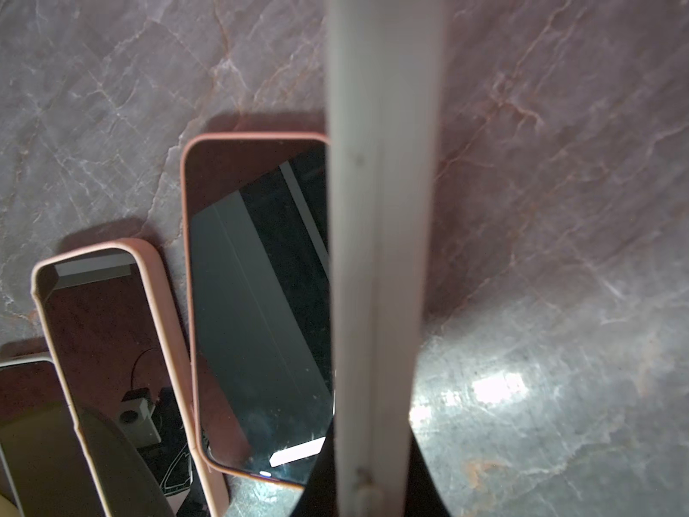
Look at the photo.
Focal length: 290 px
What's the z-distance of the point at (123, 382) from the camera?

About 16.7 centimetres

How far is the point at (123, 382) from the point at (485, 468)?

About 18.8 centimetres

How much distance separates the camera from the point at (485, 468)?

About 12.5 centimetres

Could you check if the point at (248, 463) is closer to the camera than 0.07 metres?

No

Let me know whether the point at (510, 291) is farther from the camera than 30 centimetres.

No

